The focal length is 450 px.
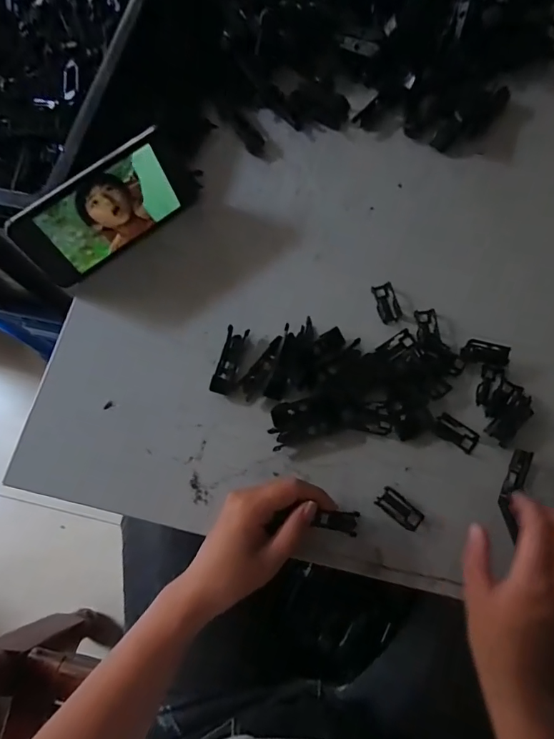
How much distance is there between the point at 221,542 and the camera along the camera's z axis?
0.324 meters

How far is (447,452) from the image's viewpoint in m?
0.388

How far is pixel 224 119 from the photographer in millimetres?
527

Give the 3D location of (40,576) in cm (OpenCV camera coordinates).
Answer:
(-49.7, 44.0, 93.7)

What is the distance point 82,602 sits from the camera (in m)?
0.943

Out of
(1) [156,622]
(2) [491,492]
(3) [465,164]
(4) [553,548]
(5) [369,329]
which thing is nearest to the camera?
(4) [553,548]

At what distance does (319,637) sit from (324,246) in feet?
1.459

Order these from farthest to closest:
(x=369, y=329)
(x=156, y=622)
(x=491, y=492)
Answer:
(x=369, y=329)
(x=491, y=492)
(x=156, y=622)

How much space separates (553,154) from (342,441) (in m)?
0.380

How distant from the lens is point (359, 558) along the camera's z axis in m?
0.367

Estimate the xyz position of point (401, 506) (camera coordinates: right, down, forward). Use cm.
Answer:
(10.6, 11.7, 36.6)

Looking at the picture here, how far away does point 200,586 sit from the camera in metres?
0.318

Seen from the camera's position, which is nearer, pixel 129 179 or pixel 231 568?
pixel 231 568

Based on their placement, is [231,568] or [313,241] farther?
[313,241]

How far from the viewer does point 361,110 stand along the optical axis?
50.9 cm

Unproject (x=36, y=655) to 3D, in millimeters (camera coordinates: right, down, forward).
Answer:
(-327, 392, 600)

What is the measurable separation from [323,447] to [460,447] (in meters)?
0.122

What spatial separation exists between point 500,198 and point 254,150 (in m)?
0.268

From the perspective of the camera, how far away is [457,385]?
0.402 meters

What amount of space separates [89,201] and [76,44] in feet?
0.816

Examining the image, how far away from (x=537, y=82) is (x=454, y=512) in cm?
47.7

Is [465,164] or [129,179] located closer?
[129,179]

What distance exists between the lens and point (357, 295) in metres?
0.448
